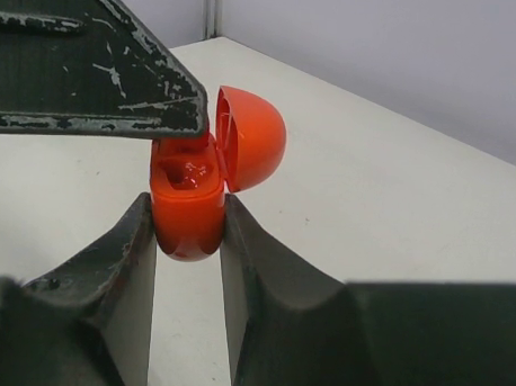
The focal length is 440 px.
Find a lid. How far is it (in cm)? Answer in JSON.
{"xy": [249, 125], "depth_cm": 11.2}
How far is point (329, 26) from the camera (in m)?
0.721
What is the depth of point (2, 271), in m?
0.379
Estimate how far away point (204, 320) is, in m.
0.343
